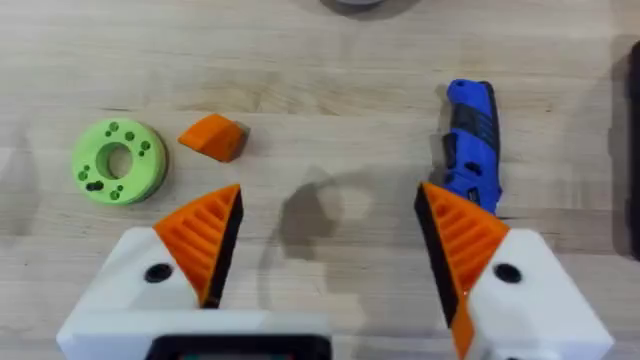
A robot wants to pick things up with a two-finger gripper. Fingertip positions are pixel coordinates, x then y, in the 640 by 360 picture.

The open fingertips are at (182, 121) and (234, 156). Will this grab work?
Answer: Yes

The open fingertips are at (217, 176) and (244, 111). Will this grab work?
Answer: No

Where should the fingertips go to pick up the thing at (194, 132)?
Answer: [[201, 167], [218, 107]]

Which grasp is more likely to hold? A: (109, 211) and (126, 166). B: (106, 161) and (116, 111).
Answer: A

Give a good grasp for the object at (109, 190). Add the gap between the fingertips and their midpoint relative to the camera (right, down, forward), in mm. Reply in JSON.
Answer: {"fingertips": [[124, 161], [136, 112]], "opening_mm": 53, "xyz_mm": [-203, -39, 382]}

